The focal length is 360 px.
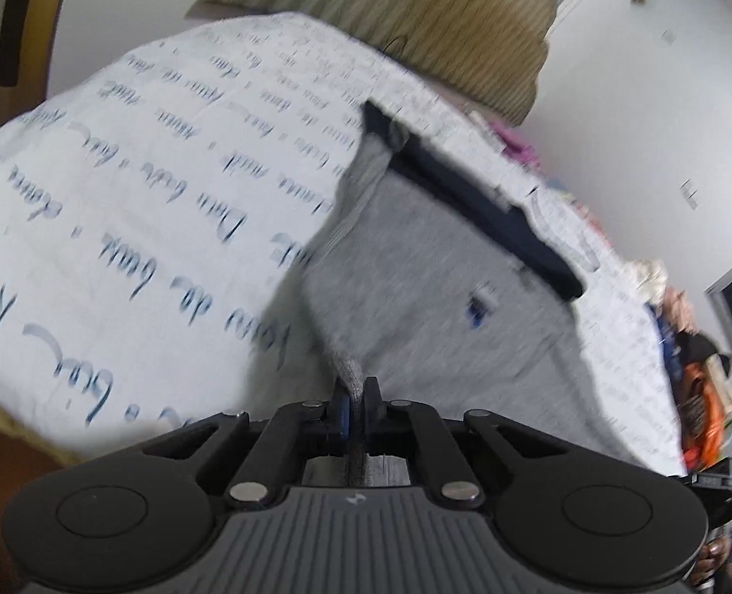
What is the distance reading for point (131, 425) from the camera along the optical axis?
4.56 inches

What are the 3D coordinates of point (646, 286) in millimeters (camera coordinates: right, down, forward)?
(938, -35, 934)

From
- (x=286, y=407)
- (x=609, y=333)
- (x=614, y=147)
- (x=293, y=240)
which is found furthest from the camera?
(x=614, y=147)

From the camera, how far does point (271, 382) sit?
6.65 inches

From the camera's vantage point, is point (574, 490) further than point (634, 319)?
No

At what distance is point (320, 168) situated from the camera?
29.7 centimetres

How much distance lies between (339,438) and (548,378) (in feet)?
0.913

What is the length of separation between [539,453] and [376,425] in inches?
1.78

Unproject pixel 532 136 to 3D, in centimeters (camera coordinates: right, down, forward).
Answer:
(120.7, -115.0, 222.3)

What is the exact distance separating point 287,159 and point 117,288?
182mm

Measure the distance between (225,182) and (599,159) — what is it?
2.528 meters

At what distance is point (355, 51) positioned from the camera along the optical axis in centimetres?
61.6

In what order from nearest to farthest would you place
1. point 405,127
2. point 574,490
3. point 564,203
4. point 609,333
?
point 574,490 → point 405,127 → point 609,333 → point 564,203

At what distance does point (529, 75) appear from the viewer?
1.623 meters

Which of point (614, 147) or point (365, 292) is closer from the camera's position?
point (365, 292)

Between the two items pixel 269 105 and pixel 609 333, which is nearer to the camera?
pixel 269 105

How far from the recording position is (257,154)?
10.19 inches

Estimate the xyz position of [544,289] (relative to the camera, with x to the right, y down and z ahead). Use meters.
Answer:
(0.227, -0.010, 0.421)

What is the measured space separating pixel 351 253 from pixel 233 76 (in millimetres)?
235

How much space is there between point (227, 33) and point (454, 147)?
1.295ft

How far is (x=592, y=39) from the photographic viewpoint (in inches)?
62.97

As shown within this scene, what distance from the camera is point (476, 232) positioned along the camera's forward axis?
39.3 centimetres

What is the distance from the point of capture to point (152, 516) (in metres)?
0.046
